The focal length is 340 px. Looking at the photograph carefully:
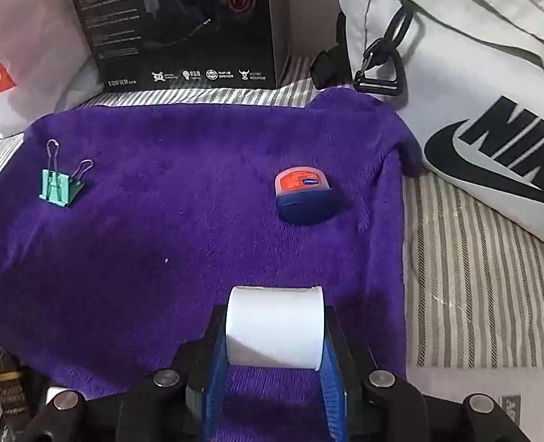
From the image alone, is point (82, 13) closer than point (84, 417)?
No

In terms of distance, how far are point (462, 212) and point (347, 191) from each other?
0.086m

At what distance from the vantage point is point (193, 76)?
0.315 metres

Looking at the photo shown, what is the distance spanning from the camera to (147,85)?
1.087 ft

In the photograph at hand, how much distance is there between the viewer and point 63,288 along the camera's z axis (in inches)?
7.48

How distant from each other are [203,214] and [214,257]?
0.034 meters

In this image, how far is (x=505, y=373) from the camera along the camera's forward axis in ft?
0.440

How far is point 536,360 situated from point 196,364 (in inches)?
7.49

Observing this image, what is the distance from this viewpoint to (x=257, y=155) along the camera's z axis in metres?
0.239

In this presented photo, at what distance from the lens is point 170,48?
0.288 metres

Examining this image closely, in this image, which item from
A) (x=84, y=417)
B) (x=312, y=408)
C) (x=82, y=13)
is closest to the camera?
(x=84, y=417)

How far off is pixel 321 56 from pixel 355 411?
0.321m

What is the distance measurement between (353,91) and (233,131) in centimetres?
9.2

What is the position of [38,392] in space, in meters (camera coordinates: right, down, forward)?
(-0.141, 0.102, 0.145)

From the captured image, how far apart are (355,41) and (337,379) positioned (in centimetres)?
21.3

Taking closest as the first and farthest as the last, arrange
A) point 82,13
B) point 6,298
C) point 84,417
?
point 84,417
point 6,298
point 82,13

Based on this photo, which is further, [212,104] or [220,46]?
[220,46]

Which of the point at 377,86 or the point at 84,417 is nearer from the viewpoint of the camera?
the point at 84,417

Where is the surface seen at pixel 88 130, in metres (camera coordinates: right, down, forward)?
(-0.167, -0.083, 0.264)

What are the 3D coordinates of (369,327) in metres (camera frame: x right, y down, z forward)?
(0.047, 0.050, 0.149)

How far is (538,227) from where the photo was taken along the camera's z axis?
0.172 metres

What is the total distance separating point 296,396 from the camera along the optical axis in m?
0.145

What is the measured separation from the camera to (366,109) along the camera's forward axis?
0.210 metres
